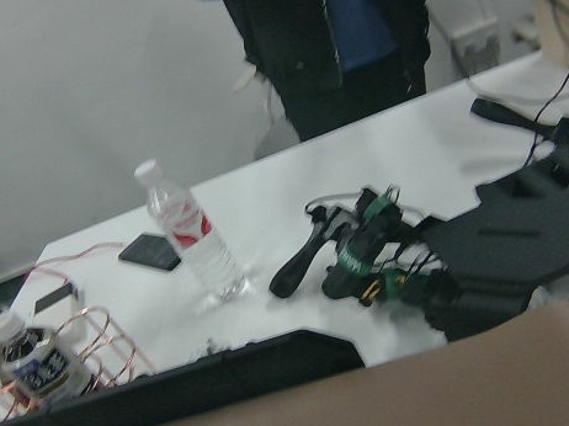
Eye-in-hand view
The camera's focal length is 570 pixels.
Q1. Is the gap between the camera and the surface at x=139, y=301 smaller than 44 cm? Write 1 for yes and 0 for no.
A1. 0

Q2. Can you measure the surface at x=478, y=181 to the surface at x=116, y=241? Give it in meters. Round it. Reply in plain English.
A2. A straight line from the surface at x=478, y=181 to the surface at x=116, y=241 would be 0.67 m long.

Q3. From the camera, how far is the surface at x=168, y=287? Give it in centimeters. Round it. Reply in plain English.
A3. From where the picture was taken, the surface at x=168, y=287 is about 90 cm away.

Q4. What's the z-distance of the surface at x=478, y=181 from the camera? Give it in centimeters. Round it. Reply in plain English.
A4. Seen from the camera, the surface at x=478, y=181 lies at a depth of 80 cm.

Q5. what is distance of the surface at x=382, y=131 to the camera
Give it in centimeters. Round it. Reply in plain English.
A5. From the viewpoint of this photo, the surface at x=382, y=131 is 104 cm away.

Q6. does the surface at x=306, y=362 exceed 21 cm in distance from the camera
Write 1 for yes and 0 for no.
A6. 1

